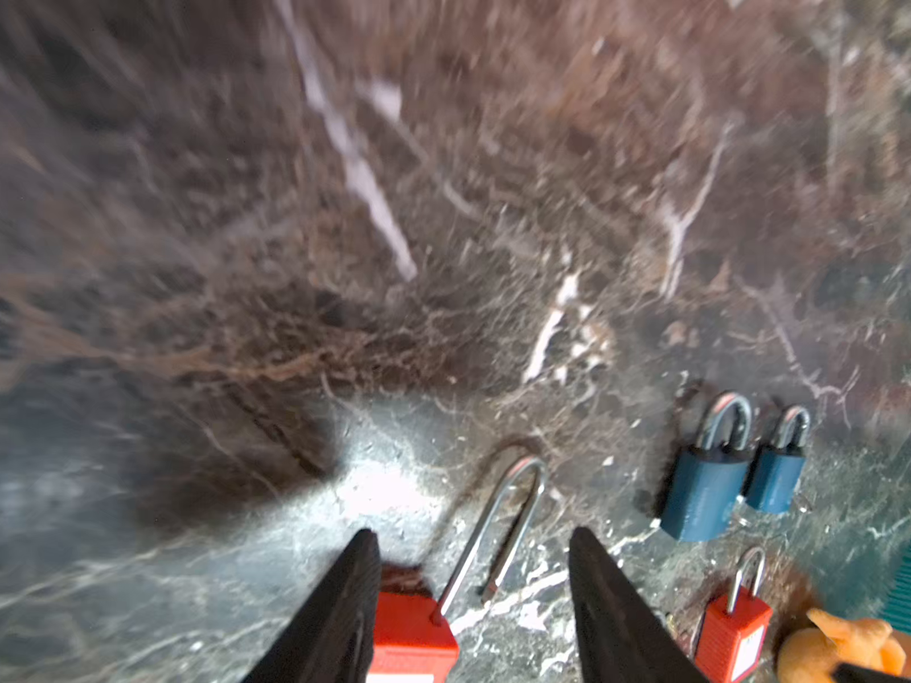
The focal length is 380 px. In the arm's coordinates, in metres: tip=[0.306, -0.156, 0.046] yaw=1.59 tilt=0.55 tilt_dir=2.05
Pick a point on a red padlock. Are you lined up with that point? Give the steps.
Red padlock: pixel (738, 615)
Going straight down, the gripper lands at: (416, 478)
Error right in the image ~ 0.200 m
Error up in the image ~ -0.145 m
Image right, in the arm's axes = (cos(yaw), sin(yaw)) = (cos(1.59), sin(1.59)) = (-0.019, 1.000)
Image up, in the arm's axes = (-sin(yaw), cos(yaw)) = (-1.000, -0.019)
Move = error right * image right + error up * image up = 0.200 * (-0.019, 1.000) + (-0.145) * (-1.000, -0.019) = (0.141, 0.203) m
New position = tip + move = (0.306, -0.156) + (0.141, 0.203) = (0.447, 0.047) m
Distance to move = sqrt(0.141**2 + 0.203**2) = 0.247 m
Lined up (within 0.02 m)? 0.247 >= 0.02, so no
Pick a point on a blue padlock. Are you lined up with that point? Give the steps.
Blue padlock: pixel (779, 463)
Going straight down, the gripper lands at: (416, 478)
Error right in the image ~ 0.215 m
Error up in the image ~ -0.051 m, after correcting for the viewing angle (in raw pixels, the point is above the landing spot)
Image right, in the arm's axes = (cos(yaw), sin(yaw)) = (cos(1.59), sin(1.59)) = (-0.019, 1.000)
Image up, in the arm's axes = (-sin(yaw), cos(yaw)) = (-1.000, -0.019)
Move = error right * image right + error up * image up = 0.215 * (-0.019, 1.000) + (-0.051) * (-1.000, -0.019) = (0.047, 0.216) m
New position = tip + move = (0.306, -0.156) + (0.047, 0.216) = (0.353, 0.060) m
Distance to move = sqrt(0.047**2 + 0.216**2) = 0.221 m
Lined up (within 0.02 m)? 0.221 >= 0.02, so no
